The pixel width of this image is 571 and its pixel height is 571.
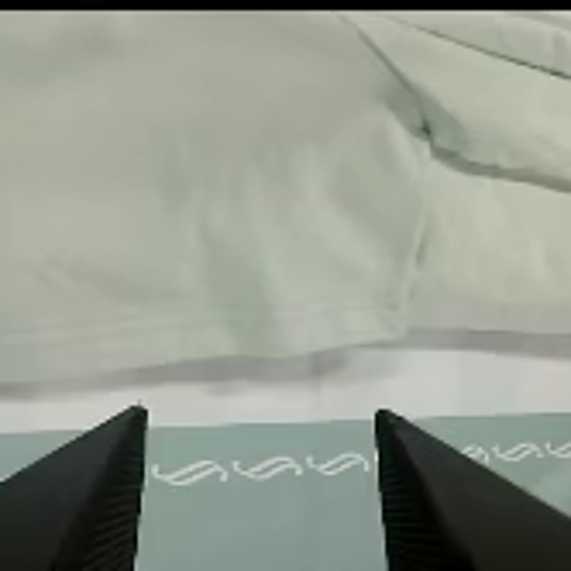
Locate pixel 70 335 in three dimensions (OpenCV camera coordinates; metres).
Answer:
(-0.079, 0.018, 0.303)

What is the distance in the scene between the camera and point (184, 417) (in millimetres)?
323

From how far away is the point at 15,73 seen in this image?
295mm

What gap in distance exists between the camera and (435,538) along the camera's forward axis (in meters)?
0.089

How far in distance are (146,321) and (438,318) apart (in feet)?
0.462

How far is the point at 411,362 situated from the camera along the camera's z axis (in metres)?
0.375

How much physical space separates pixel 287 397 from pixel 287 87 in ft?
0.425

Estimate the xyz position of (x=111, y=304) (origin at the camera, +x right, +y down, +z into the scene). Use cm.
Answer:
(-6.5, 0.7, 31.0)

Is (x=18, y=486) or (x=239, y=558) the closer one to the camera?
(x=18, y=486)

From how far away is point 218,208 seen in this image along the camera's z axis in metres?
0.332

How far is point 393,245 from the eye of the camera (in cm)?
37.2

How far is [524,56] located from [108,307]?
0.794 ft

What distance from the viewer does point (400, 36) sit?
1.223 ft

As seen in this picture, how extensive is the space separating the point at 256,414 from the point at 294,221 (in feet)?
0.269

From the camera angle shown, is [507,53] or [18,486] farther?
[507,53]

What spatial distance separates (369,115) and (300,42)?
0.145 feet

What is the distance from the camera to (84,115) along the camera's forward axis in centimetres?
30.7

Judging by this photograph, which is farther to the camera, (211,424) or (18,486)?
(211,424)

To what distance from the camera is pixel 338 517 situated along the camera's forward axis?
1.161 feet

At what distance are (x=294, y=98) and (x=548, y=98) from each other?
0.145 metres

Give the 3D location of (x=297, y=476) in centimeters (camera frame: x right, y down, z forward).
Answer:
(0.5, 8.0, 34.5)
